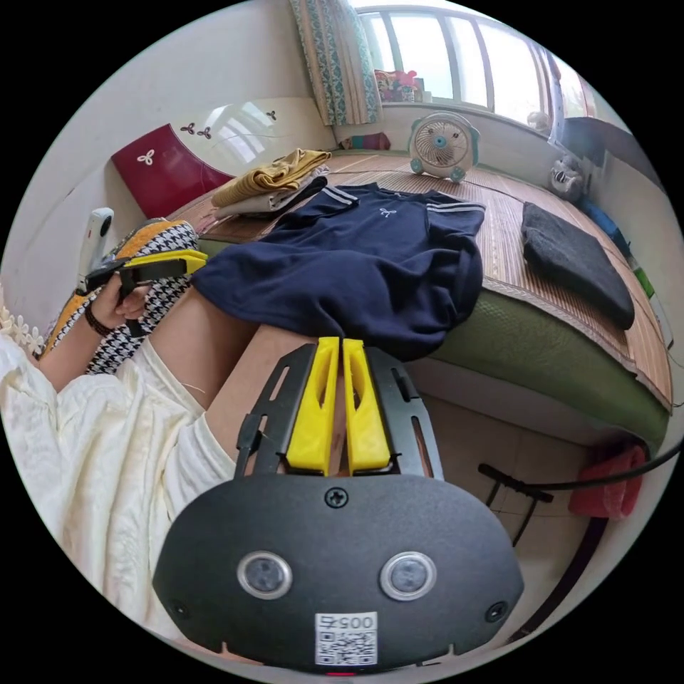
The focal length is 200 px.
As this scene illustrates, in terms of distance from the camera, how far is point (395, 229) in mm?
406

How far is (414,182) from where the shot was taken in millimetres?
602

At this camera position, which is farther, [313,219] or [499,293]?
[313,219]

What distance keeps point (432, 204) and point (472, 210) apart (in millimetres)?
113

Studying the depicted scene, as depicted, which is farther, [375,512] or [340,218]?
[340,218]

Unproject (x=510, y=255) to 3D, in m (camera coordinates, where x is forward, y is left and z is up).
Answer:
(0.311, -0.356, 0.194)

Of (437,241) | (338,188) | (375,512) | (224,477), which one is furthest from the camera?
(338,188)

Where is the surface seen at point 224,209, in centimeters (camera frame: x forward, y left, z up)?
(54.4, 43.9, 49.9)

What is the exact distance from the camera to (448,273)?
0.297 metres

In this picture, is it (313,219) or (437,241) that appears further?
(313,219)

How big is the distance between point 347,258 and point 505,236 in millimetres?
436

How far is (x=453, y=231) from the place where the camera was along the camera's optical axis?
33.1cm

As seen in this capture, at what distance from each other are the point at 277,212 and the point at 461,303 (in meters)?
0.605

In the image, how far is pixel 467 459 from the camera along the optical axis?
0.569m

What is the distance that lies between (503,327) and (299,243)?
1.446 ft

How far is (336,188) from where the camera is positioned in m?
0.557

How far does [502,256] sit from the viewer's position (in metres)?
0.314

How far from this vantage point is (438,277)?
0.298 m

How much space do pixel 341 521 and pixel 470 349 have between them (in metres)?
0.364

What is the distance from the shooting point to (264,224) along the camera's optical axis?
21.52 inches

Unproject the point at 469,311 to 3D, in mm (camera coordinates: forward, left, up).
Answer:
(287, -206, 57)

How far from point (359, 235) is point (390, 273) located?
20.0cm

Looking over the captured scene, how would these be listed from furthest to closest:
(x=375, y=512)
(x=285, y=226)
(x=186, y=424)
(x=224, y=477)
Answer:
(x=285, y=226), (x=186, y=424), (x=224, y=477), (x=375, y=512)
